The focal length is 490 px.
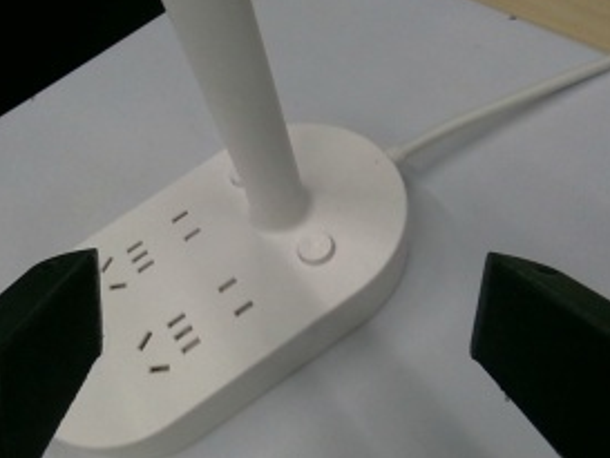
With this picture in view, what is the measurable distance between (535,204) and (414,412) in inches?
4.10

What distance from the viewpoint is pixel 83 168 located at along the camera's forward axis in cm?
28.5

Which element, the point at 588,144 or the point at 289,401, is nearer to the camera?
the point at 289,401

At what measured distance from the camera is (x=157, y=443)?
16.8 cm

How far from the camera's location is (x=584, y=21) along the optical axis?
11.09 inches

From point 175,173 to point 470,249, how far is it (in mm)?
158

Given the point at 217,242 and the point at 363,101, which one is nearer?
the point at 217,242

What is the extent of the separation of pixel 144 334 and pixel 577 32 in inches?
10.52

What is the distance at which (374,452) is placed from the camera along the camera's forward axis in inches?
6.92

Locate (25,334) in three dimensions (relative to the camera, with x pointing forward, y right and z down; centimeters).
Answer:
(6.6, -4.1, 1.5)

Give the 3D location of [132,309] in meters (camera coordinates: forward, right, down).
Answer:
(0.189, -0.070, 0.033)

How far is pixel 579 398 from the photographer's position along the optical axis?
0.08 m

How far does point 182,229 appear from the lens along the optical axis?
8.17 inches

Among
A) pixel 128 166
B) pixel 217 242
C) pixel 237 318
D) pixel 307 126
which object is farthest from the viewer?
pixel 128 166

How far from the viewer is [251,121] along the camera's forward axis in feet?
0.50

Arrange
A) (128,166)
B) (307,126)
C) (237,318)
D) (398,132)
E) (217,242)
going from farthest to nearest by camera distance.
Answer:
(128,166), (398,132), (307,126), (217,242), (237,318)

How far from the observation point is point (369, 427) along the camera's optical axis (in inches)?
7.10

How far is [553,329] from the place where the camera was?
8.4 cm

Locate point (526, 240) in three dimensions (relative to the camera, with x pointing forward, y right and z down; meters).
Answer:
(0.213, 0.090, 0.005)

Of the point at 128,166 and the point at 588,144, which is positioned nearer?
the point at 588,144

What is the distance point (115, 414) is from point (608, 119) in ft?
0.81

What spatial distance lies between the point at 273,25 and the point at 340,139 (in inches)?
5.87
